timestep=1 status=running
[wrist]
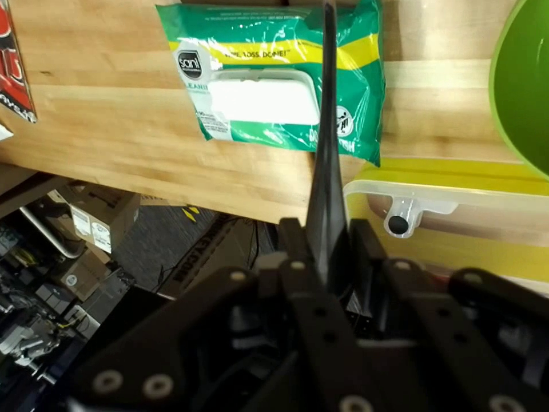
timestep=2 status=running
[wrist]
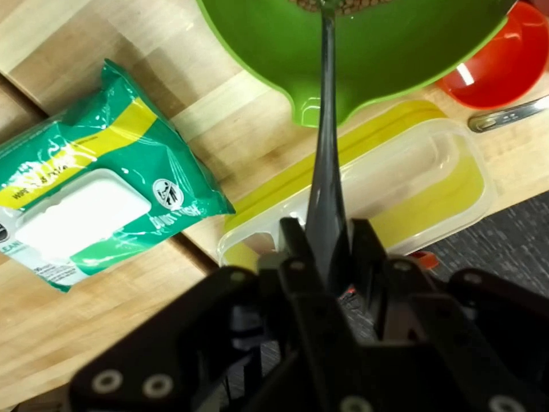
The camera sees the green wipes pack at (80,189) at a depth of 33.2 centimeters.
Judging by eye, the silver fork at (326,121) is 16.8 centimeters from the camera.
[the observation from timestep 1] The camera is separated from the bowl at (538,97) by 30.1 centimeters.
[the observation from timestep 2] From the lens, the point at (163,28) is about 30.9 centimeters away.
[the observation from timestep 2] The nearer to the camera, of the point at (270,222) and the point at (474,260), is the point at (270,222).
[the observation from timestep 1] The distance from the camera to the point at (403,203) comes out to 44.8 centimeters.
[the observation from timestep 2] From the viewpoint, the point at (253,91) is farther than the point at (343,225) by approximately 18.2 centimeters.
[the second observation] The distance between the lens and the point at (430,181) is 41.1 centimeters.
